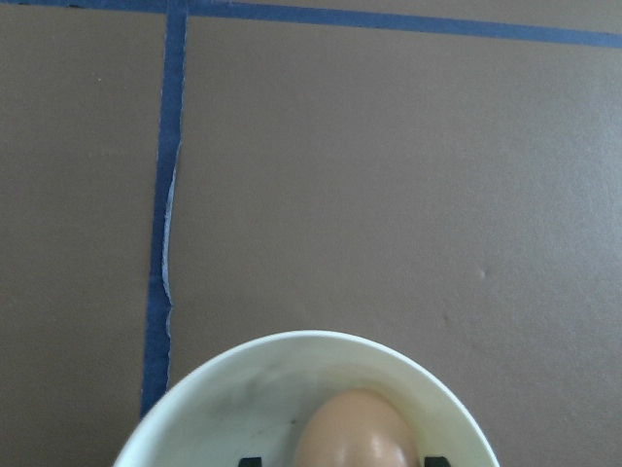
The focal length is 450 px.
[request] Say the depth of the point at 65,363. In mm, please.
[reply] 173 millimetres
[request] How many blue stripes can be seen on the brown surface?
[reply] Two
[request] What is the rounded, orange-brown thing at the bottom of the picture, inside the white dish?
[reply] An egg, or something egg-shaped
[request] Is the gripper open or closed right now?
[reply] The gripper is open, with its two dark fingertips apart at the bottom edge.
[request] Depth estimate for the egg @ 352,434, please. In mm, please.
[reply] 155 millimetres
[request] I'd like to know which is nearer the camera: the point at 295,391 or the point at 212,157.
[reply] the point at 295,391
